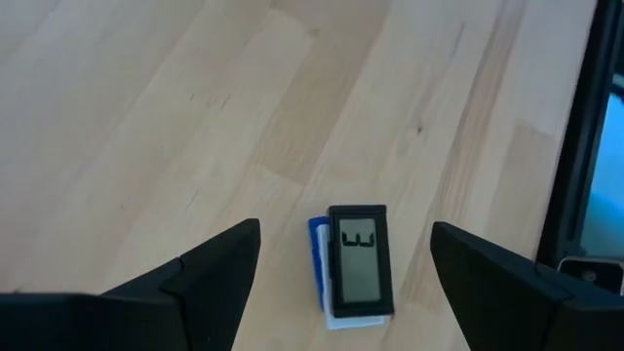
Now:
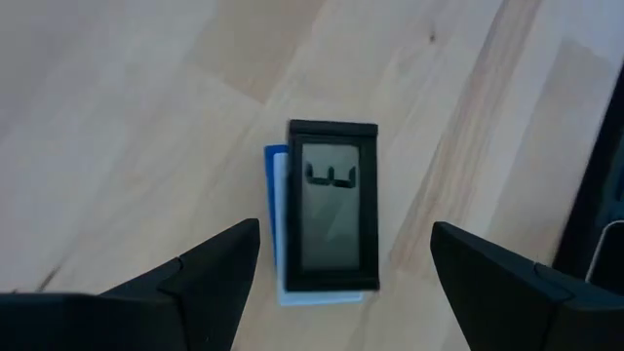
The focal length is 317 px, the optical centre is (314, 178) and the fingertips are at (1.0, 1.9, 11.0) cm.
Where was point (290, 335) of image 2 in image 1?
out of view
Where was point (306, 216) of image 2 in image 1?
[344, 267]
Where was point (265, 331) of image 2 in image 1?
out of view
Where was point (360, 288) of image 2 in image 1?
[381, 313]
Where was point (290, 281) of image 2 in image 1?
[335, 311]
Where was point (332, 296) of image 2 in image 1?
[363, 321]
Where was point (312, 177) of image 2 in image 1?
[346, 241]
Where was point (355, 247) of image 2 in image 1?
[377, 286]
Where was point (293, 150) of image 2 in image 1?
[334, 224]
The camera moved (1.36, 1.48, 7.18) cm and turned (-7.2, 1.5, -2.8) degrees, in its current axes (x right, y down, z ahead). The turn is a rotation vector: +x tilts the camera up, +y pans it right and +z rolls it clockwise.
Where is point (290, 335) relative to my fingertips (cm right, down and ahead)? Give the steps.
In image 1: out of view, so can't triangulate
Depth ~ 15.4 cm
Right of the camera = (x - centre x) * depth / focal length = (290 - 314) * 15.4 / 317 = -1.2 cm
Down from the camera = (y - centre y) * depth / focal length = (335 - 178) * 15.4 / 317 = 7.6 cm
Offset = (right, down, depth) - fingertips = (-1.2, 7.6, 15.4) - (1.0, 1.9, 11.0) = (-2.2, 5.7, 4.4) cm
Between the fingers? no
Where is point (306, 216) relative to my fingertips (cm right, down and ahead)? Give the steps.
In image 1: (344, 267)
Lens distortion: small
Without the rotation = (344, 267) rotated by (7.2, -1.5, 2.8) degrees = (332, 226)
Disparity in x = 332 - 306 = 26 px
Pixels from centre = 332 - 314 = 18 px
Depth = (focal length * move right - pixels from centre * move ahead) / disparity = (317 * 1.36 - 18 * 7.18) / 26 = (431.12 - 129.24) / 26 = 301.88 / 26 = 11.6 cm
Right of the camera = (x - centre x) * depth / focal length = (306 - 314) * 11.6 / 317 = -0.3 cm
Down from the camera = (y - centre y) * depth / focal length = (216 - 178) * 11.6 / 317 = 1.4 cm
Offset = (right, down, depth) - fingertips = (-0.3, 1.4, 11.6) - (1.0, 1.9, 11.0) = (-1.3, -0.5, 0.6) cm
Between the fingers? maybe
